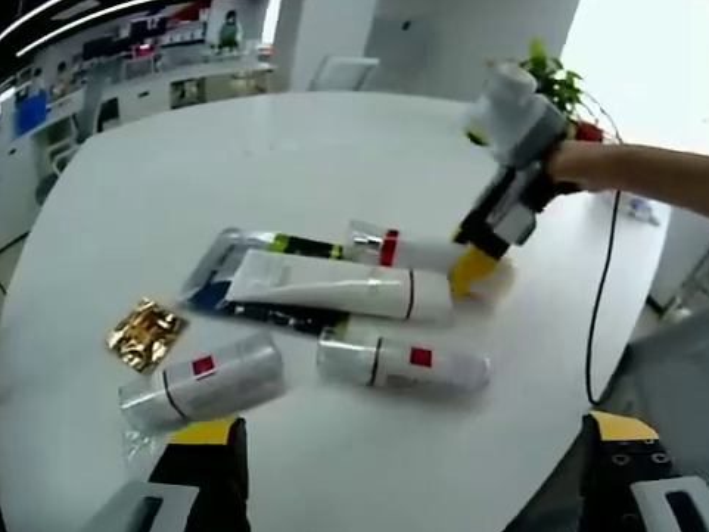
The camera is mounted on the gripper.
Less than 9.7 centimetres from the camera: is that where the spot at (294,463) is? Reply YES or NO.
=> NO.
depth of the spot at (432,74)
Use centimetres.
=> Roughly 251.4 centimetres.
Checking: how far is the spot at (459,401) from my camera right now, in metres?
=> Roughly 0.204 metres.
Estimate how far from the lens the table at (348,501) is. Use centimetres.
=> Roughly 14.7 centimetres.
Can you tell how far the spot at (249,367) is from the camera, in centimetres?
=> Roughly 18.6 centimetres.
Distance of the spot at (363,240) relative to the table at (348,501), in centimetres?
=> Roughly 21.5 centimetres.
